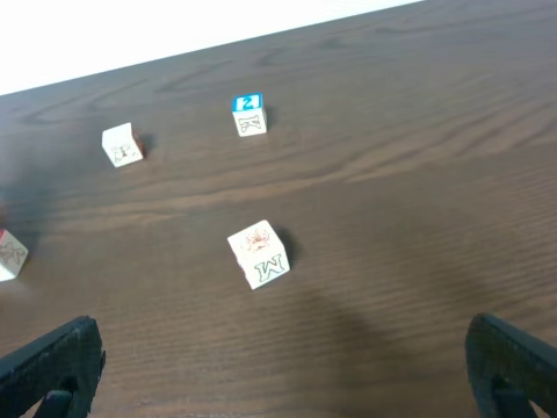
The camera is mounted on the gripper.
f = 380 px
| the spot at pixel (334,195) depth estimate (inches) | 12 |
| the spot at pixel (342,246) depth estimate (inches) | 11 |
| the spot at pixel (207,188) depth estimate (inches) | 14 |
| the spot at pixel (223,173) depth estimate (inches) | 14 |
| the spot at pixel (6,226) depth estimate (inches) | 14 |
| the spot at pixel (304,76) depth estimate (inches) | 18 |
